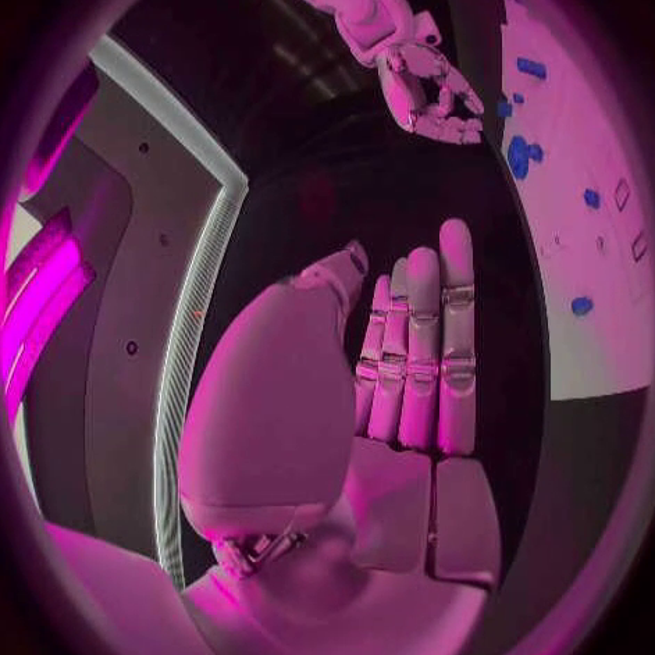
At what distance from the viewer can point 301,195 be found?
85.0 cm

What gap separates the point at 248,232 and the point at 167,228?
1.541ft

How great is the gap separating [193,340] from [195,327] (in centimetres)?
5.7

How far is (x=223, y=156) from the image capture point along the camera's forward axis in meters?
0.96

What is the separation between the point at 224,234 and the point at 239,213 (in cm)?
17.0

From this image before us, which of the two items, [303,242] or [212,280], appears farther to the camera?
[212,280]

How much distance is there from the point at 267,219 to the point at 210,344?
0.61 metres

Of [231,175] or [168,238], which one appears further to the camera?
[231,175]

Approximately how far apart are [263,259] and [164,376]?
71.9 centimetres

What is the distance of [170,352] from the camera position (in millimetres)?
810

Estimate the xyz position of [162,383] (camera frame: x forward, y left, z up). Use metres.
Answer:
(0.769, 0.871, -0.232)

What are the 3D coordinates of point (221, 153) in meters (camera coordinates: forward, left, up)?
(0.947, 0.699, 0.917)

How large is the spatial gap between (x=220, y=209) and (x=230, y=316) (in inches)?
24.21

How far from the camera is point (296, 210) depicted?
0.83 metres

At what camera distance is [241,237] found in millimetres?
1027

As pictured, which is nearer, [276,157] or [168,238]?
[168,238]

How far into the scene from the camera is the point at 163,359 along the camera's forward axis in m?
0.78

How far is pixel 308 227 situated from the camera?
2.530ft

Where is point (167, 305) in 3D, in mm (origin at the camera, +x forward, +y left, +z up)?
(803, 846, 95)

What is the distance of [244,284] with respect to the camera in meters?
0.89

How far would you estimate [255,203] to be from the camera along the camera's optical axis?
3.475 feet
